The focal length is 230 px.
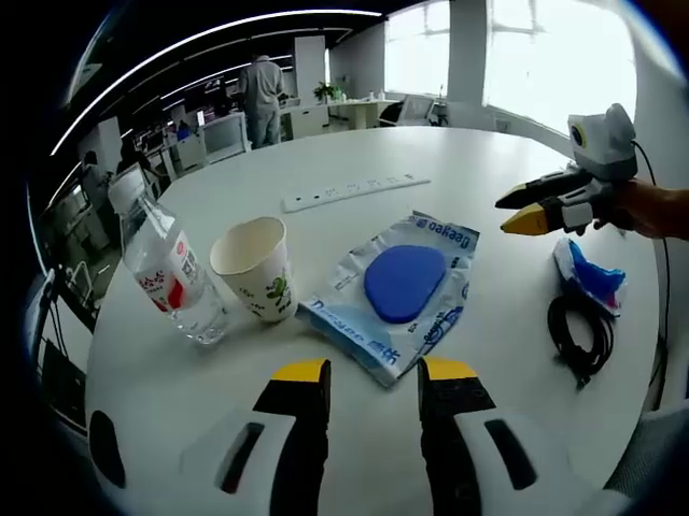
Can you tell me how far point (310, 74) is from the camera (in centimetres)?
378.2

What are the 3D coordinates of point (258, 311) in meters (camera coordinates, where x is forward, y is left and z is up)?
(0.185, 0.096, -0.042)

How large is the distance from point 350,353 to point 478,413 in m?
0.12

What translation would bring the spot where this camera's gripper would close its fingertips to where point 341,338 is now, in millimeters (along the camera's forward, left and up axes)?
(49, 17, -8)

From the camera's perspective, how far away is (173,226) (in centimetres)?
13.0

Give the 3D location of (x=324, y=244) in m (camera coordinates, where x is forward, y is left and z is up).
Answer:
(0.291, 0.054, 0.026)

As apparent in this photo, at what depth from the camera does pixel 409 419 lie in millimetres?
141

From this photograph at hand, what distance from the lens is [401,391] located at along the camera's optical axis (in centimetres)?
15.8

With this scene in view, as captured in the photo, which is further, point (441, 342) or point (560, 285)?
point (560, 285)

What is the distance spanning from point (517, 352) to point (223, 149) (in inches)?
77.65

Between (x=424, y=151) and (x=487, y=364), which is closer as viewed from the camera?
(x=487, y=364)

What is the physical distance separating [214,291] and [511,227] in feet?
0.94

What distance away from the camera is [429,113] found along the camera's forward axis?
2.04m

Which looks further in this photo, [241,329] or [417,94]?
[417,94]

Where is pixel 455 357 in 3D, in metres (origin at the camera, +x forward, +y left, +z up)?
(0.177, -0.078, -0.081)

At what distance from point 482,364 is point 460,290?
8.2 centimetres

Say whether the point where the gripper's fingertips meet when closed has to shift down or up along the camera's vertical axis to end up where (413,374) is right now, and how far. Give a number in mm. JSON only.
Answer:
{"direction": "down", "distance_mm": 40}

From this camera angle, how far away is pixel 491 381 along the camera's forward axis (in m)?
0.16

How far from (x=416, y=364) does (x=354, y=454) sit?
0.296ft

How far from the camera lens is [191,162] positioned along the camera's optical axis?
3.00 metres

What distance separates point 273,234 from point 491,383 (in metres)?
0.23

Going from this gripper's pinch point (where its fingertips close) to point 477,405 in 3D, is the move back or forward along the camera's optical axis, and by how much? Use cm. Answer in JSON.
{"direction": "back", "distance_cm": 5.9}

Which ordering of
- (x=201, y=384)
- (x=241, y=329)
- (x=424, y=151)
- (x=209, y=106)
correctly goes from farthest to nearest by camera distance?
1. (x=209, y=106)
2. (x=424, y=151)
3. (x=241, y=329)
4. (x=201, y=384)

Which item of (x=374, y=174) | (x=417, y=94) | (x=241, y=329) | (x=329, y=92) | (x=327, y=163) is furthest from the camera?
(x=417, y=94)

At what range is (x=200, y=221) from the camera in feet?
1.17

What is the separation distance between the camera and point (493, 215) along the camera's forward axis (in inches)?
13.55

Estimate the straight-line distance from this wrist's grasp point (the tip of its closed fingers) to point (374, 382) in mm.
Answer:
61
